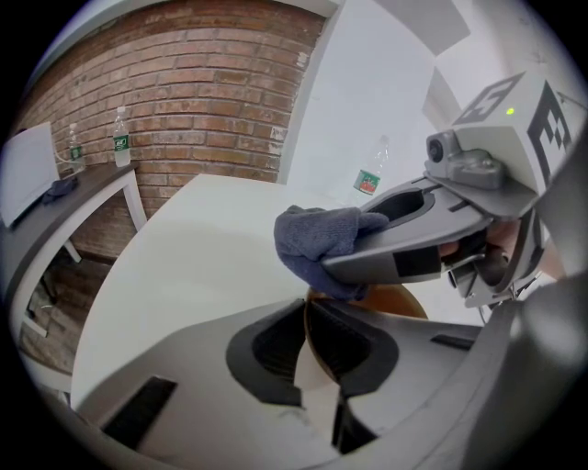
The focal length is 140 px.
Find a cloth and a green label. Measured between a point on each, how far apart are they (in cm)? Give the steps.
Cloth: pixel (307, 235), depth: about 8.3 cm
Green label: pixel (366, 184), depth: about 33.4 cm
Offset in the image plane: about 21.4 cm
Depth offset = 33.4 - 8.3 = 25.1 cm
Straight-line distance = sqrt(offset in the image plane^2 + depth offset^2) = sqrt(21.4^2 + 25.1^2) = 33.0 cm
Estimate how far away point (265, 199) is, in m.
0.30
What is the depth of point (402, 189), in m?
0.10
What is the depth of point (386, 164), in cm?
43.0
